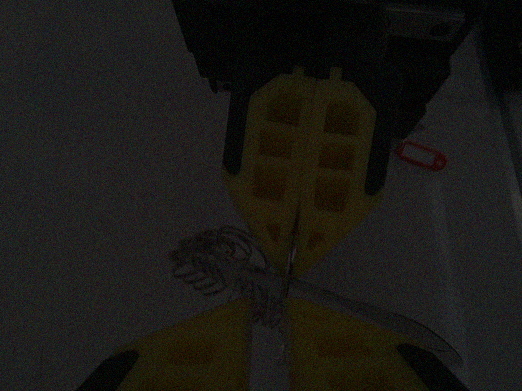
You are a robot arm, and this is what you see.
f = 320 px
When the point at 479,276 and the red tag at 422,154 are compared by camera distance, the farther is the red tag at 422,154.
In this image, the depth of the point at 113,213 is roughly 335 millimetres.
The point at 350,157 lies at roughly 101 millimetres from the camera.
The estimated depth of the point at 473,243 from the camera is 279 millimetres.
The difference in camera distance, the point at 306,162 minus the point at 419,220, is -193 millimetres.
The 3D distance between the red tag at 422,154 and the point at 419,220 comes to 67 millimetres.
